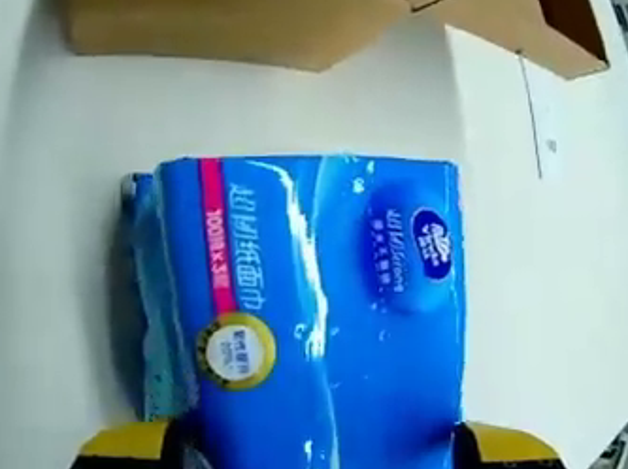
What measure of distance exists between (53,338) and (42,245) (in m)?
0.05

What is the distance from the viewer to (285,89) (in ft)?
0.78

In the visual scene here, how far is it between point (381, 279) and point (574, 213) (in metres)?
0.43

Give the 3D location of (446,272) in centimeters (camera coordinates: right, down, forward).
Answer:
(4.0, 1.1, 11.6)

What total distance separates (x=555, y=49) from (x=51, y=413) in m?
0.36

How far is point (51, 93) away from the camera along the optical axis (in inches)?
6.67

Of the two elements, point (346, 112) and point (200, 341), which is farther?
point (346, 112)

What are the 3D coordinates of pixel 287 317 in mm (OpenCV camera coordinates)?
(-6, 20, 92)

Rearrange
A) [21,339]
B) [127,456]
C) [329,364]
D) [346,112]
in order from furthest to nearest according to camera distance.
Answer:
1. [346,112]
2. [21,339]
3. [329,364]
4. [127,456]

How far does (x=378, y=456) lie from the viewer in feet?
0.34

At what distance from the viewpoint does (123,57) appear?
189 millimetres

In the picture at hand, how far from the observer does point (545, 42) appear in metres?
0.19

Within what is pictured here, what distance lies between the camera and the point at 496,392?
0.33 meters

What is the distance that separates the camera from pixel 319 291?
96 mm

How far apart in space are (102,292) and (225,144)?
4.14 inches

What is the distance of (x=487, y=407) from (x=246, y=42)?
1.155 feet

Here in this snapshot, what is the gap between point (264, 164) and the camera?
0.09m

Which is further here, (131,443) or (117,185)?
(117,185)

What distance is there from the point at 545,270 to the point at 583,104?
0.938 feet

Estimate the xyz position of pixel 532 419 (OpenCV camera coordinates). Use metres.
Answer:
(0.246, 0.203, 0.360)

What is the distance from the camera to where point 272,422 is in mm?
89

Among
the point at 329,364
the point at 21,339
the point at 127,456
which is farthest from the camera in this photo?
the point at 21,339

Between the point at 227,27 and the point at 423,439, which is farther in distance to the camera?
the point at 227,27
